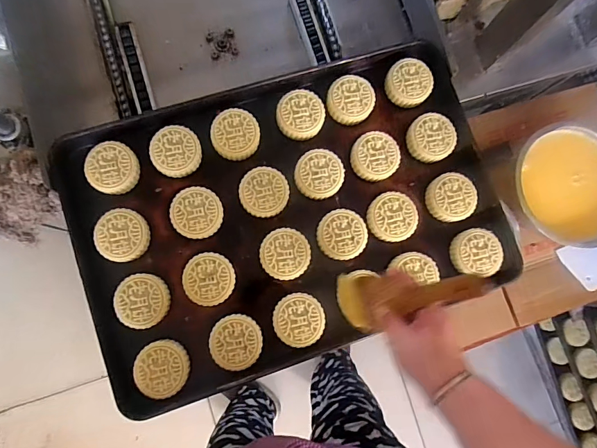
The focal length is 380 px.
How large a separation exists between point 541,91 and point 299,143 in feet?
1.823

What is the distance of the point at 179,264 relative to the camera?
0.549 m

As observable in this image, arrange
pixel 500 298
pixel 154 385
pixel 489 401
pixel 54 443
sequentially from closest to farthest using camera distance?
pixel 489 401, pixel 154 385, pixel 500 298, pixel 54 443

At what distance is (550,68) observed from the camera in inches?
28.27

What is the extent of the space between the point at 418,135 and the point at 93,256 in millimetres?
499

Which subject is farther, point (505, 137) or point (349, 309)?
point (505, 137)

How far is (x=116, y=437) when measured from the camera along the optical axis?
1113 mm

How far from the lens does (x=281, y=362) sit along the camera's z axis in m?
0.526

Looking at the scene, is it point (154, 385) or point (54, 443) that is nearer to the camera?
point (154, 385)

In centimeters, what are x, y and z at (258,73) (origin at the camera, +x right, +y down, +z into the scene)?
(-6.5, -24.4, 62.5)

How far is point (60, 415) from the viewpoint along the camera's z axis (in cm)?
111.0

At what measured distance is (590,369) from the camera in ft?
3.350

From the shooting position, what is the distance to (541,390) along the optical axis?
3.992 feet

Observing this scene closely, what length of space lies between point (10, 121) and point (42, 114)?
0.172ft

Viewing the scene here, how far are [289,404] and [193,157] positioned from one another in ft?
2.952

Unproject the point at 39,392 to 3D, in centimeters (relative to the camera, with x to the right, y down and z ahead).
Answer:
(-75.6, 49.1, 110.8)

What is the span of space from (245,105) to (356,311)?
33.9 cm

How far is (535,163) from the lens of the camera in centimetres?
73.0

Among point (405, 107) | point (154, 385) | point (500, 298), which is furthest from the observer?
point (500, 298)

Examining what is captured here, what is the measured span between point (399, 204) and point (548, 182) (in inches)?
14.24

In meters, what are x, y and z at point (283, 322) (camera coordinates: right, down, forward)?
(-0.020, 0.134, 0.528)

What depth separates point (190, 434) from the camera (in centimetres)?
113.0
